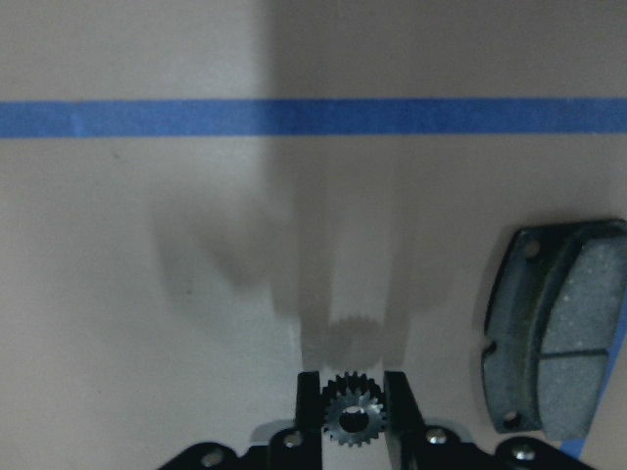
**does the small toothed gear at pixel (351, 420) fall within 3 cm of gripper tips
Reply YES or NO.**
YES

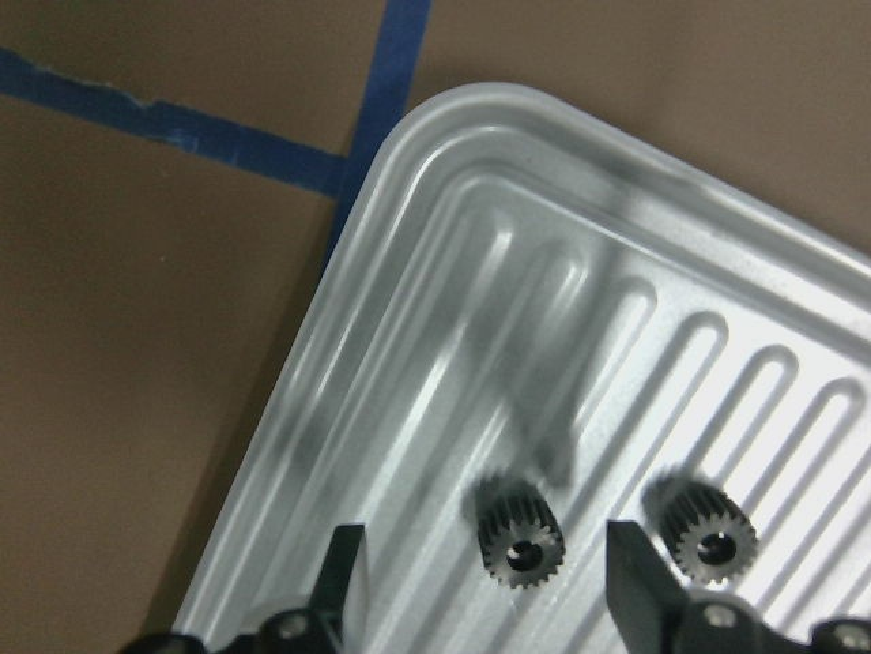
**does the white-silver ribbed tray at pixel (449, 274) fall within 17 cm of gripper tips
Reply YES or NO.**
YES

